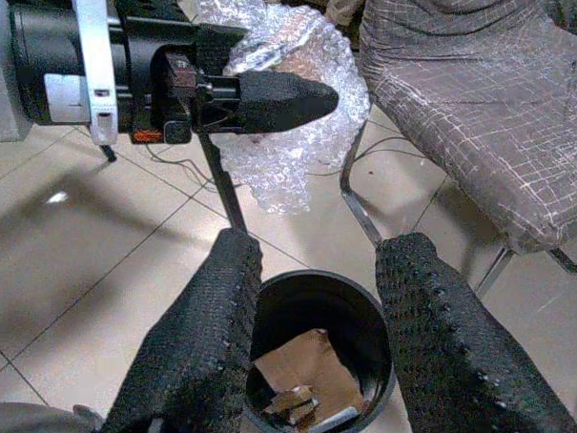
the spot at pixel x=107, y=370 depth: 32.6 inches
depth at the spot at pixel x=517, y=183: 20.0 inches
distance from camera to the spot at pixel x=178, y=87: 5.9 inches
